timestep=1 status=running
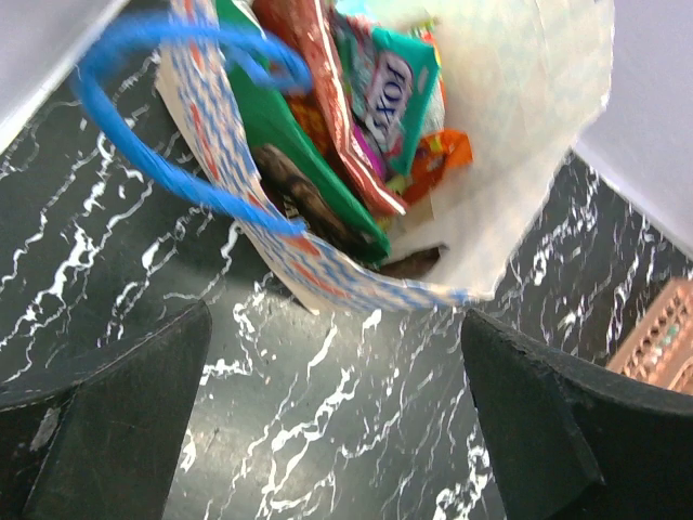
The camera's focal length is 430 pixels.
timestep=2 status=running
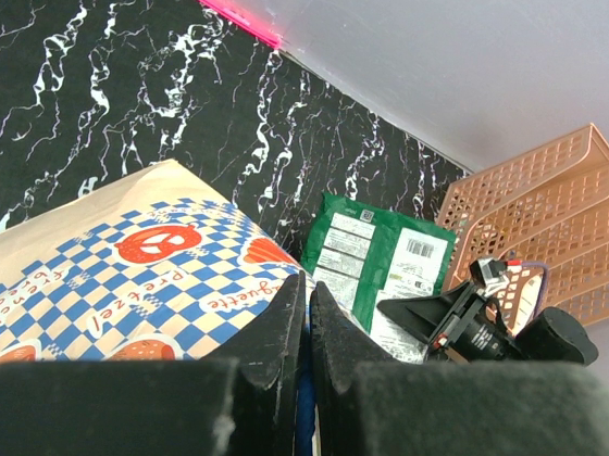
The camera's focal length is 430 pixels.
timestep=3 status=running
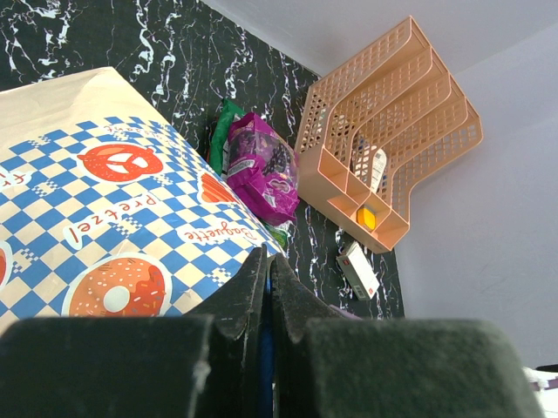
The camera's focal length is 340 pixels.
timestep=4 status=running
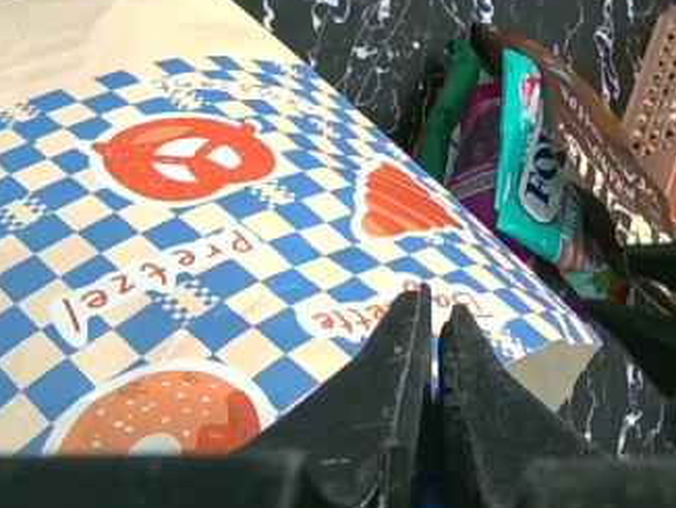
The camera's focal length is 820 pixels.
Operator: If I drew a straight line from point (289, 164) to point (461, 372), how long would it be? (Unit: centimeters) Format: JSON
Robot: {"answer_cm": 17.2}
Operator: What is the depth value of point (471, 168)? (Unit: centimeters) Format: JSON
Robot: {"answer_cm": 51.9}
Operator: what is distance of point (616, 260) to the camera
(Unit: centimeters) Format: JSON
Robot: {"answer_cm": 51.0}
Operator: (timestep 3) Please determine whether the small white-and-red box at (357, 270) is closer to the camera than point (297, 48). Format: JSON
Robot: {"answer": true}
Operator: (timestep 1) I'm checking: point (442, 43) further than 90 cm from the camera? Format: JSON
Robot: {"answer": false}
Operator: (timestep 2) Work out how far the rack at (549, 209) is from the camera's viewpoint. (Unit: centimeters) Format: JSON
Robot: {"answer_cm": 71.9}
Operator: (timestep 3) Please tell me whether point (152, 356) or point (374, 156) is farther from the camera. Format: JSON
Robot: {"answer": "point (374, 156)"}
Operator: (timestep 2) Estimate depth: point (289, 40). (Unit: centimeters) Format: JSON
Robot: {"answer_cm": 70.9}
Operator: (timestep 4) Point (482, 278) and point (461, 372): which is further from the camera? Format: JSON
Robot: {"answer": "point (482, 278)"}
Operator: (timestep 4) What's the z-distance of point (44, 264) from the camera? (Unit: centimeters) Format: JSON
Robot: {"answer_cm": 22.6}
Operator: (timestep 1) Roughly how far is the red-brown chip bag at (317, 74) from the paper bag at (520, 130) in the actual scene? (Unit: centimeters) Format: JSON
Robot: {"answer_cm": 17.6}
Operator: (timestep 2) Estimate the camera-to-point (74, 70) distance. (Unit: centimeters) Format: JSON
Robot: {"answer_cm": 51.3}
